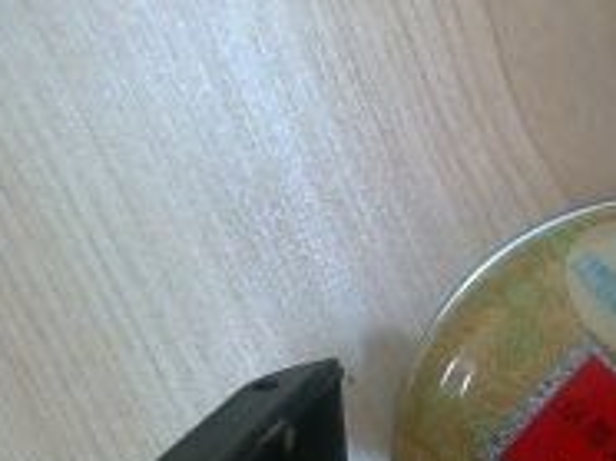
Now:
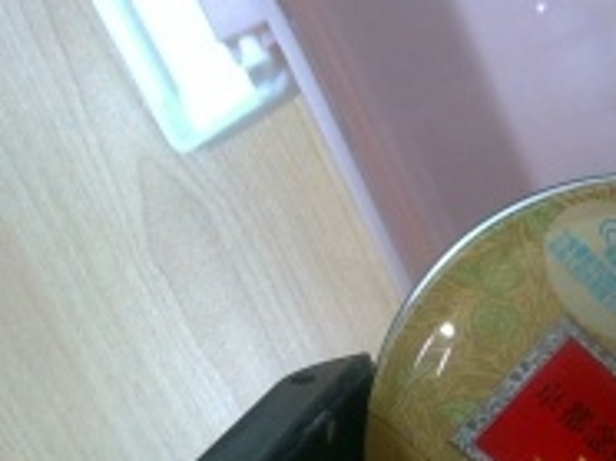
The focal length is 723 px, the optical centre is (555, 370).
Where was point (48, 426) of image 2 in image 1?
[204, 303]
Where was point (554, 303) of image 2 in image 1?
moved
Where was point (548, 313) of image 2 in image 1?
moved
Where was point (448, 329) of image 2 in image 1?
moved
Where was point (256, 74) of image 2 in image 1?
out of view
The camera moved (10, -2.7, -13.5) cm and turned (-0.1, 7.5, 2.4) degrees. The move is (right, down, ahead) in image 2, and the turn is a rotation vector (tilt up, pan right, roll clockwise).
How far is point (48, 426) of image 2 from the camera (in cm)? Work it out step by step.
In image 1: (204, 303)
Lens distortion: small
Without the rotation = (204, 303) rotated by (0.1, -7.5, -2.4) degrees = (75, 314)
Parallax in y = 314 − 426 = -112 px
Pixels from centre = 314 − 370 = -56 px
Depth = (focal length × move down − pixels from centre × move ahead) ÷ parallax = (723 × (-2.7) − (-56) × (-13.5)) ÷ (-112) = (-1952.1 − 756) ÷ (-112) = -2708.1 ÷ (-112) = 24.2 cm
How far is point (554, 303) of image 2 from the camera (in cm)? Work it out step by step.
In image 1: it moved, so can't triangulate
Depth ≈ 8.2 cm
